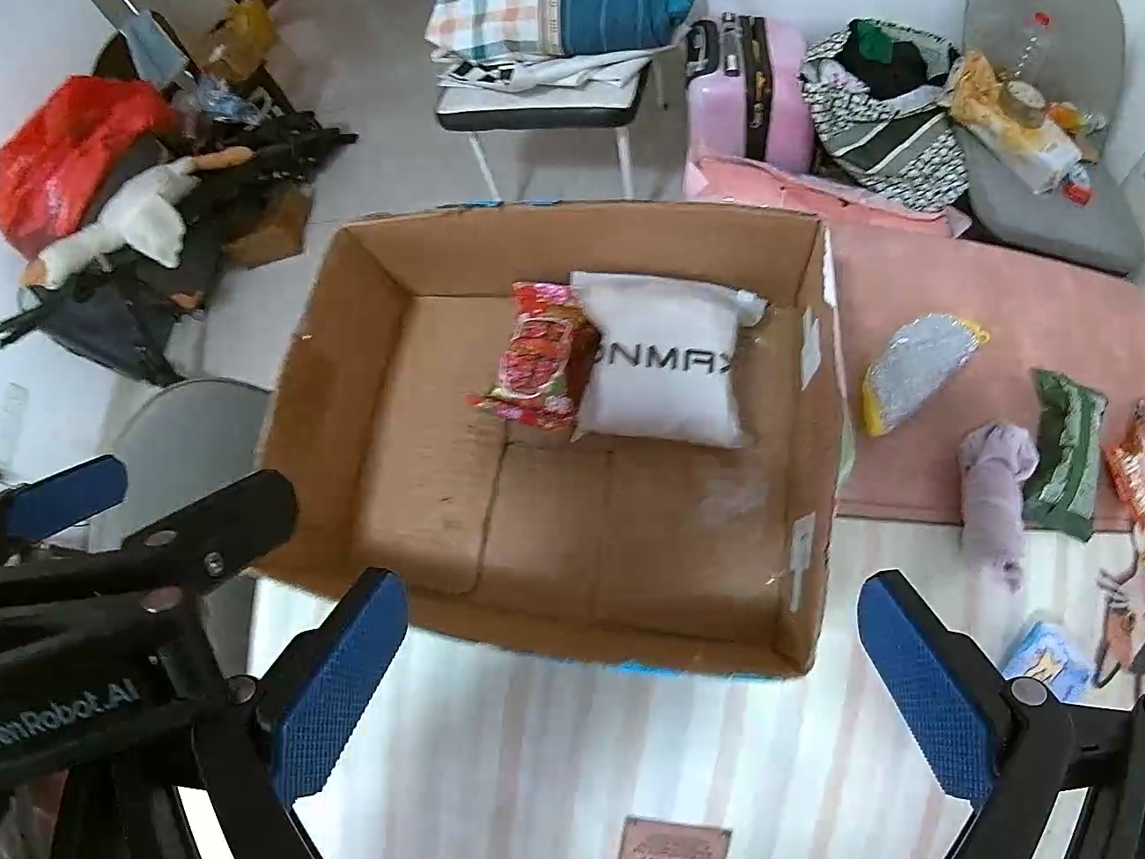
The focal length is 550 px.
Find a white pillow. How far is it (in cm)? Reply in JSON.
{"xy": [661, 378], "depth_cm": 32.6}
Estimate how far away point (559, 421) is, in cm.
35.8
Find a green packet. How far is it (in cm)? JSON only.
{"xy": [1058, 497], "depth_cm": 29.7}
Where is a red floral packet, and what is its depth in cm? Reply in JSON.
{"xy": [544, 366], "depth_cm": 36.4}
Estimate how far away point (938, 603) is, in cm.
32.1
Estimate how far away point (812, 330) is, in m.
0.32
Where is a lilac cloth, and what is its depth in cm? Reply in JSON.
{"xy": [994, 457], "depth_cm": 30.7}
